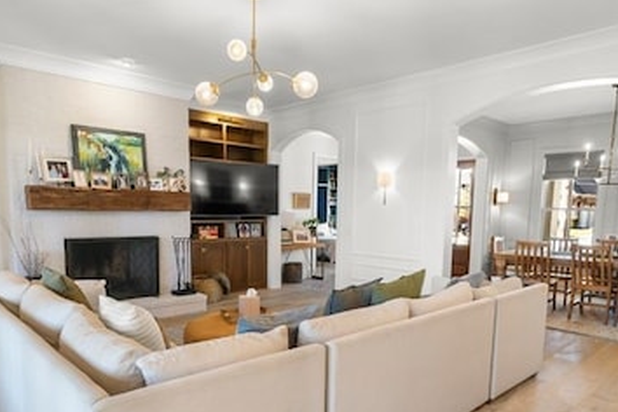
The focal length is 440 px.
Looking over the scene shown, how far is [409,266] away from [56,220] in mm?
4063

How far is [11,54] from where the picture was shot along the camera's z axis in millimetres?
4456

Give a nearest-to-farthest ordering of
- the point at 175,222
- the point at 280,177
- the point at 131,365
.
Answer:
the point at 131,365, the point at 175,222, the point at 280,177

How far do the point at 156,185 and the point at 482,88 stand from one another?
385 centimetres

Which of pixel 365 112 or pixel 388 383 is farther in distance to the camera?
pixel 365 112

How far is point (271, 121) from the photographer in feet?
23.5

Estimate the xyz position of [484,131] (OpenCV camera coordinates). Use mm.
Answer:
(2963, -1198, 7779)

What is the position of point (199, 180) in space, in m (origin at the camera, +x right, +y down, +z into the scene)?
(-1.53, -0.31, 6.26)

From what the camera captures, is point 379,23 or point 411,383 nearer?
point 411,383

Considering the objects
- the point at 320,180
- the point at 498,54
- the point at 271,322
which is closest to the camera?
the point at 271,322

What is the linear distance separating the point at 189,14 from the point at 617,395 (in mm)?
4286

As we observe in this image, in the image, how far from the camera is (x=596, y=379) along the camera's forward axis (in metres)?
3.37

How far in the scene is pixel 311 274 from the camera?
8.54m

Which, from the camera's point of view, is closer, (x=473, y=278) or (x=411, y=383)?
(x=411, y=383)

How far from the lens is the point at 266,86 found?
327 centimetres

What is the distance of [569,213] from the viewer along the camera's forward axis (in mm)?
7887

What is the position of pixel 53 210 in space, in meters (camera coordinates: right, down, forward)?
(-2.73, 0.07, 4.73)

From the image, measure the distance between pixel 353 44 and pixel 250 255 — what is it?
3.71 meters

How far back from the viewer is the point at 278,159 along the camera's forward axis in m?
7.15

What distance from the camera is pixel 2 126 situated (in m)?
4.57

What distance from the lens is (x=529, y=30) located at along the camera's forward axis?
13.1 ft

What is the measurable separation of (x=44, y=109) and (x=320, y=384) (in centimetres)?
436

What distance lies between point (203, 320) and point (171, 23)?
2438mm
